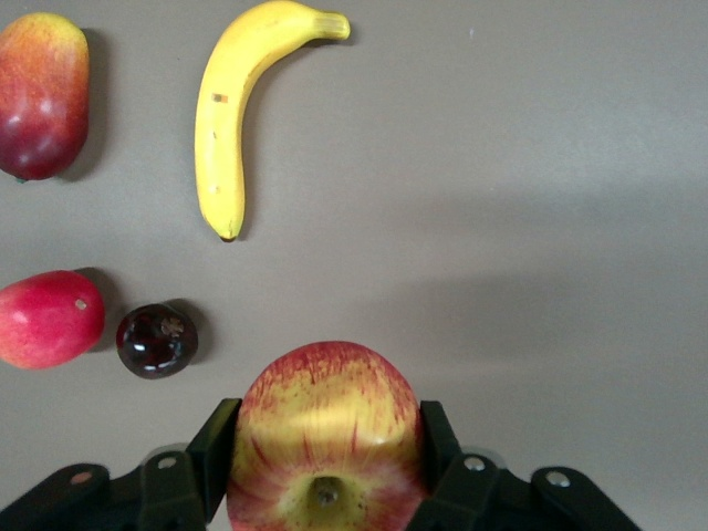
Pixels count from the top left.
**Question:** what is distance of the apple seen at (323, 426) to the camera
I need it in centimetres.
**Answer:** around 12.1 cm

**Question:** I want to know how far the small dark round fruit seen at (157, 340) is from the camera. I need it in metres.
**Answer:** around 0.327 m

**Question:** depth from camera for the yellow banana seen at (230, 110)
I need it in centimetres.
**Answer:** around 31.3 cm

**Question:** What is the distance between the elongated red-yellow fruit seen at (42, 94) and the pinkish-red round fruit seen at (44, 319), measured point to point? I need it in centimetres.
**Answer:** around 16.1 cm

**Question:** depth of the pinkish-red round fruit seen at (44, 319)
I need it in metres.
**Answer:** around 0.313 m

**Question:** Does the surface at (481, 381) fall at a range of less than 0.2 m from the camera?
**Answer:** no

